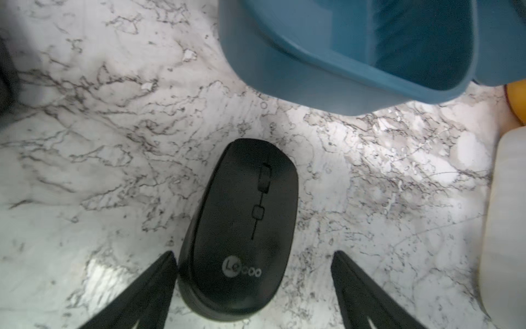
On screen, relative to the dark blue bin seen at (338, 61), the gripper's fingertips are lower.
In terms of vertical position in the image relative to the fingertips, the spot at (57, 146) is further up.
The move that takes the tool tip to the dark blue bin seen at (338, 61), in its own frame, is 0.034 metres to the right, 0.088 metres up and 0.026 metres forward.
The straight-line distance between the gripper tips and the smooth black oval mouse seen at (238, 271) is 0.012 metres.
